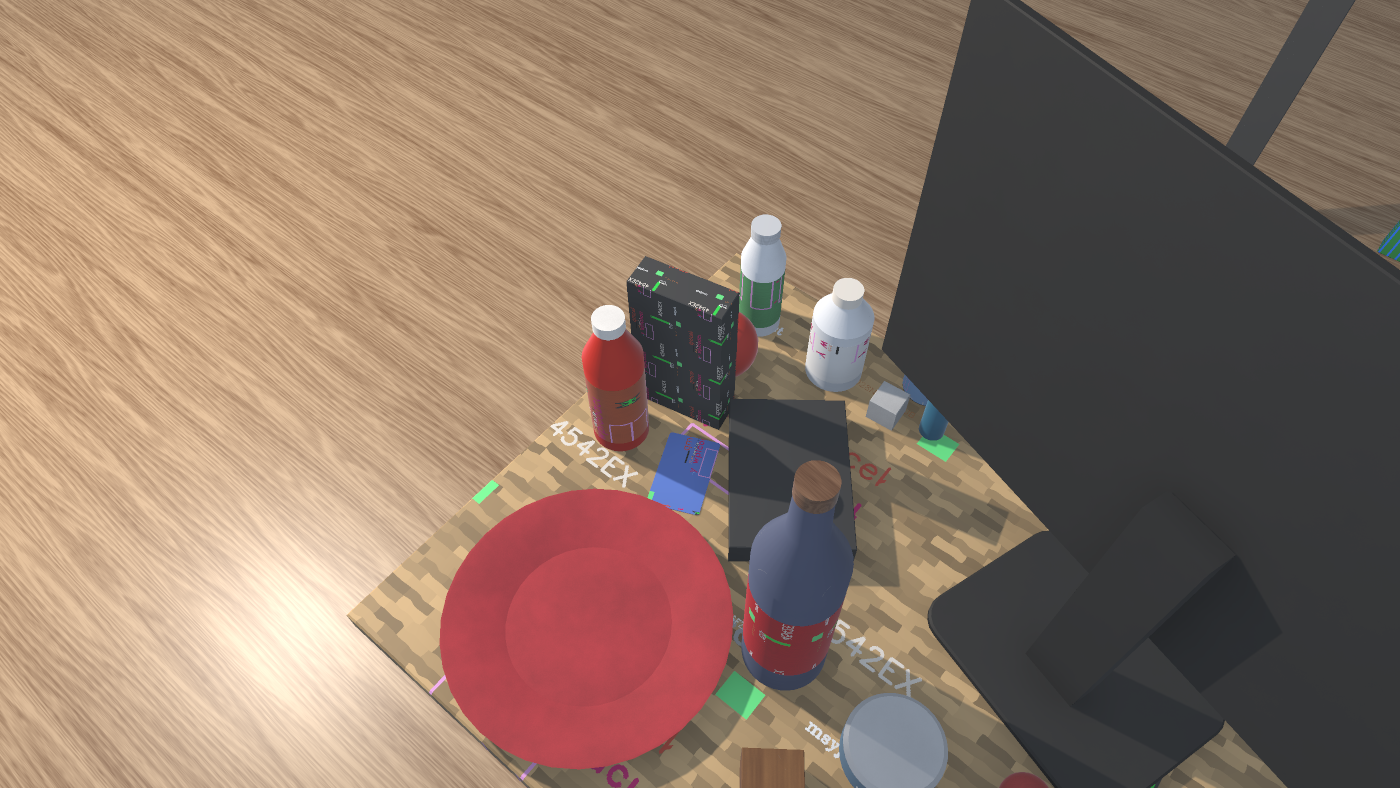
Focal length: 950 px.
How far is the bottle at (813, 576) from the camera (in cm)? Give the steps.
True span ≈ 7.1 cm
Edges: (749, 569), (849, 580)
Span in the image = √((849 − 749)² + (580 − 569)²) = 101 px
Depth = focal length × true span ÷ span in the image = 950 × 7.1 ÷ 101 = 66.8 cm
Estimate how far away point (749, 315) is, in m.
1.031
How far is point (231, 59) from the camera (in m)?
2.455
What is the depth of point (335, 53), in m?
2.470
